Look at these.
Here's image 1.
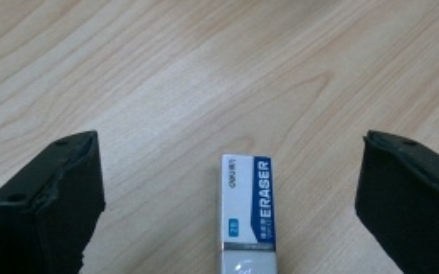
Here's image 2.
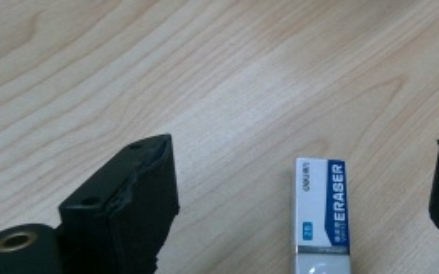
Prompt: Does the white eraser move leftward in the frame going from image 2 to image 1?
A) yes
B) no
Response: A

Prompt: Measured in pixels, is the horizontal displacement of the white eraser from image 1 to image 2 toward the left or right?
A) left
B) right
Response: B

